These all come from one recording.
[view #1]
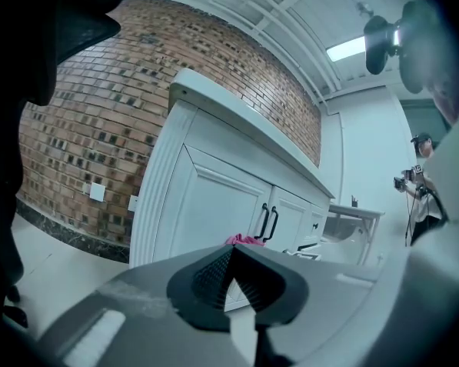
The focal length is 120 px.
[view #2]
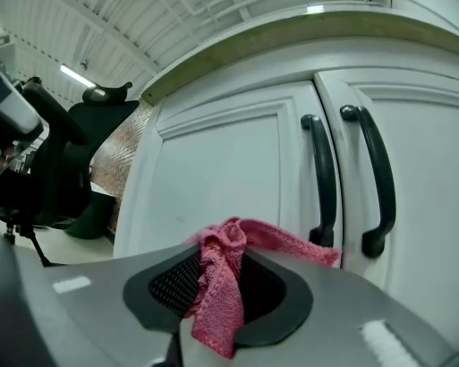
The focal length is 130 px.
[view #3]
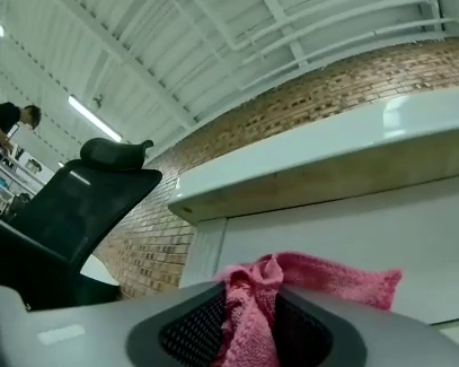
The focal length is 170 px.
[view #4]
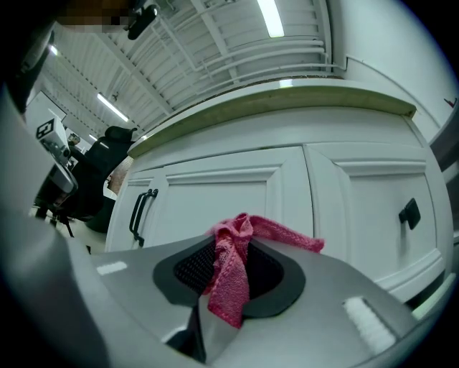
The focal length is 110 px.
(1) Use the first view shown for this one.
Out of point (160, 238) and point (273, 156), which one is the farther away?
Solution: Point (273, 156) is farther.
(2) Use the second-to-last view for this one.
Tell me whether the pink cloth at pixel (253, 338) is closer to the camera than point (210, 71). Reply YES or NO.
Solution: YES
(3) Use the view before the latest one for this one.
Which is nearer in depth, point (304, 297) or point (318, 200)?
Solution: That would be point (304, 297).
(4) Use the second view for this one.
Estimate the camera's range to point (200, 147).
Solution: It's 16.7 centimetres away.
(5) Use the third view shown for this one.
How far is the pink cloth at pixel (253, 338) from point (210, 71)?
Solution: Around 236.1 centimetres, point to point.
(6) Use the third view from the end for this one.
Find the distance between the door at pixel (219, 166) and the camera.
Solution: Roughly 14.4 centimetres from the viewpoint.
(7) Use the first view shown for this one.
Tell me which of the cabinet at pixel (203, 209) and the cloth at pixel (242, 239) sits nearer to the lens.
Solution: The cabinet.
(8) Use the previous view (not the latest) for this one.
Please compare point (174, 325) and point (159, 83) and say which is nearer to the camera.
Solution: Point (174, 325) is nearer.
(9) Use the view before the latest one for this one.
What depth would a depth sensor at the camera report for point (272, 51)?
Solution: I'd say 154.4 centimetres.
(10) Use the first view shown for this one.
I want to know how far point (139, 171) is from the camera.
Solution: Approximately 52.6 centimetres.
